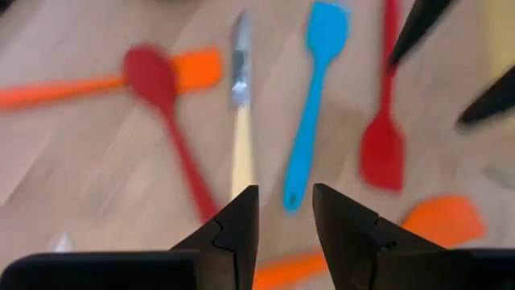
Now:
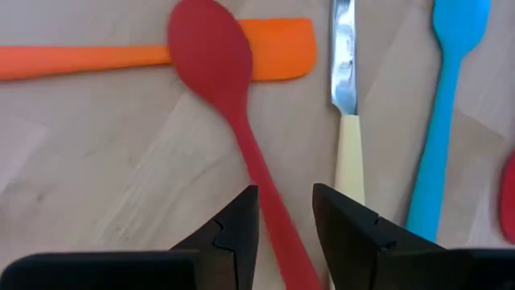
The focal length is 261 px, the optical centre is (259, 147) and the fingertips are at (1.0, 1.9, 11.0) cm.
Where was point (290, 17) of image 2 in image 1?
[204, 50]
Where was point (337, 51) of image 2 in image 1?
[236, 68]
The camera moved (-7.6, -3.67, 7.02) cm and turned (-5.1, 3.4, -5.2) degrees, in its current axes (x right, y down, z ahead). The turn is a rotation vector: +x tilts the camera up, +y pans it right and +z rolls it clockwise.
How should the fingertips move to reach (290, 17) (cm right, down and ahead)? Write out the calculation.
In image 1: (204, 50)
Lens distortion: small
Without the rotation = (204, 50) rotated by (5.1, -3.4, 5.2) degrees = (196, 15)
Disparity in x = 196 - 290 = -94 px
Pixels from centre = 196 - 259 = -63 px
Depth = (focal length * move right - pixels from centre * move ahead) / disparity = (261 * (-7.6) - (-63) * 7.02) / (-94) = (-1983.6 - (-442.26)) / (-94) = -1541.34 / (-94) = 16.4 cm
Right of the camera = (x - centre x) * depth / focal length = (290 - 259) * 16.4 / 261 = 1.9 cm
Down from the camera = (y - centre y) * depth / focal length = (17 - 147) * 16.4 / 261 = -8.2 cm
From the fingertips = (right, down, depth) - fingertips = (1.9, -8.2, 16.4) - (1.0, 1.9, 11.0) = (0.9, -10.1, 5.4) cm
If I closed now, would that point be between the fingertips? no
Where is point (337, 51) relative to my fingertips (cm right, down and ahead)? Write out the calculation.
In image 1: (236, 68)
Lens distortion: small
Without the rotation = (236, 68) rotated by (5.1, -3.4, 5.2) degrees = (228, 39)
Disparity in x = 228 - 337 = -109 px
Pixels from centre = 228 - 259 = -31 px
Depth = (focal length * move right - pixels from centre * move ahead) / disparity = (261 * (-7.6) - (-31) * 7.02) / (-109) = (-1983.6 - (-217.62)) / (-109) = -1765.98 / (-109) = 16.2 cm
Right of the camera = (x - centre x) * depth / focal length = (337 - 259) * 16.2 / 261 = 4.8 cm
Down from the camera = (y - centre y) * depth / focal length = (51 - 147) * 16.2 / 261 = -6.0 cm
From the fingertips = (right, down, depth) - fingertips = (4.8, -6.0, 16.2) - (1.0, 1.9, 11.0) = (3.8, -7.9, 5.2) cm
If I closed now, would that point be between the fingertips? no
